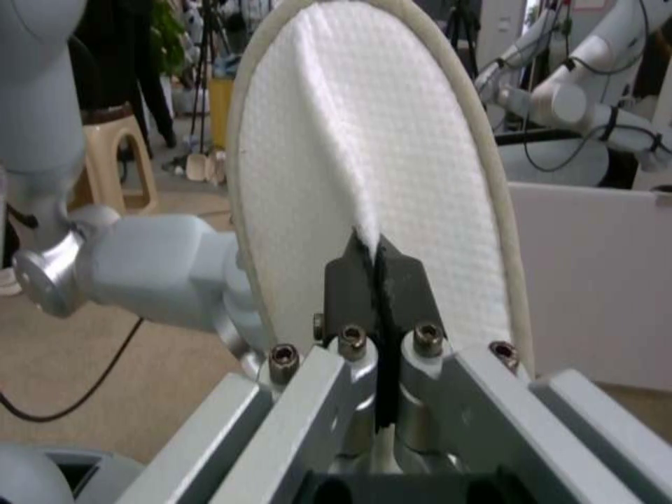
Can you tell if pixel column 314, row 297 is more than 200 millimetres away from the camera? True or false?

false

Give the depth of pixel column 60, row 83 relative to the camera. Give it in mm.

around 332 millimetres

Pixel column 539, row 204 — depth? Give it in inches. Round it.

around 31 inches

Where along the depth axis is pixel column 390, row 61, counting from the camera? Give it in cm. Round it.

around 15 centimetres

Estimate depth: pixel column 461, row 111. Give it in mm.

around 151 millimetres

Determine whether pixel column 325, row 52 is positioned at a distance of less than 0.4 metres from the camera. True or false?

true

